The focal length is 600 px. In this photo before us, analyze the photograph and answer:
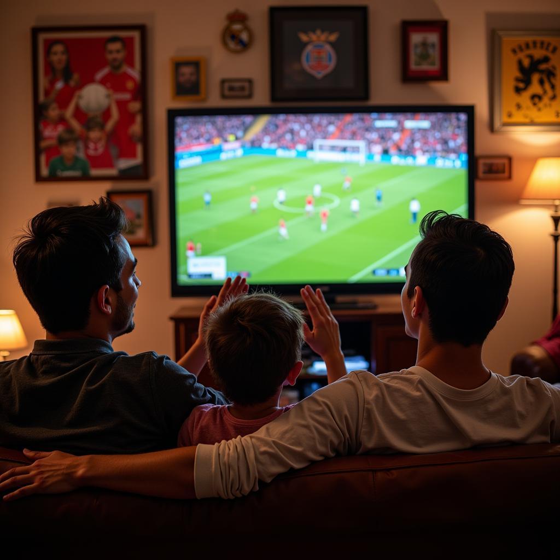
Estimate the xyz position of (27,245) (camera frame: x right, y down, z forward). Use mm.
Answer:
(-507, -70, 1196)

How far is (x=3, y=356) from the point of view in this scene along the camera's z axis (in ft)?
12.2

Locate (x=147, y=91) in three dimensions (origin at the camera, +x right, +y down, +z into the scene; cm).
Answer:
(-89, -126, 400)

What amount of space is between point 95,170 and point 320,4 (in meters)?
1.86

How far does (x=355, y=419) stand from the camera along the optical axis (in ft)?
3.39

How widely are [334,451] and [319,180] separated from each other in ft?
9.90

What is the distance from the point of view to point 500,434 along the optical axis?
1057 mm

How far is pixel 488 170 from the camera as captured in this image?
4.03 metres

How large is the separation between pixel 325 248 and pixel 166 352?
1.30 metres

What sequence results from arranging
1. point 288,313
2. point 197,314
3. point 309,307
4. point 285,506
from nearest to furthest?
point 285,506 → point 288,313 → point 309,307 → point 197,314

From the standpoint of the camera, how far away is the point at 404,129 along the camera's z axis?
12.6ft

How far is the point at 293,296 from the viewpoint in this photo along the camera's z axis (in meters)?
4.01

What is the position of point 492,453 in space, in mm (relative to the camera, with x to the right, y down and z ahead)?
(348, 284, 979)

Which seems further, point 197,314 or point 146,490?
point 197,314

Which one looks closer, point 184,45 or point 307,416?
point 307,416

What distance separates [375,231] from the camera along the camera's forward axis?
3914 millimetres

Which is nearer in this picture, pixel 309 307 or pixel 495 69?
pixel 309 307

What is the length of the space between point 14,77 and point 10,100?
0.15m

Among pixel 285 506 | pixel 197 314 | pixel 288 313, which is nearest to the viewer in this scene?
pixel 285 506

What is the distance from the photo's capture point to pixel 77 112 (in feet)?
13.1

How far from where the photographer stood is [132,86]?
3.98m

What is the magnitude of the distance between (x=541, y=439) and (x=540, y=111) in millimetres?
3529

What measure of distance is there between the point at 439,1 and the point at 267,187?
1700 millimetres
